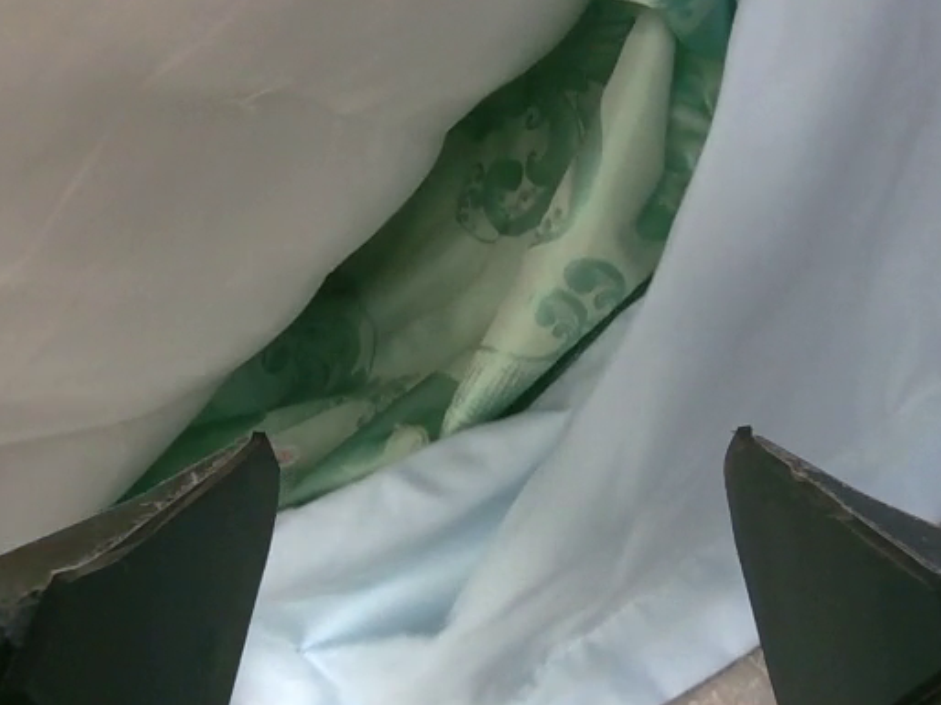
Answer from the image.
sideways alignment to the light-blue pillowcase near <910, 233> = 12.5 cm to the right.
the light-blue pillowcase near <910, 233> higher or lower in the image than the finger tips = Higher.
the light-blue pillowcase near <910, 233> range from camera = 24.3 cm.
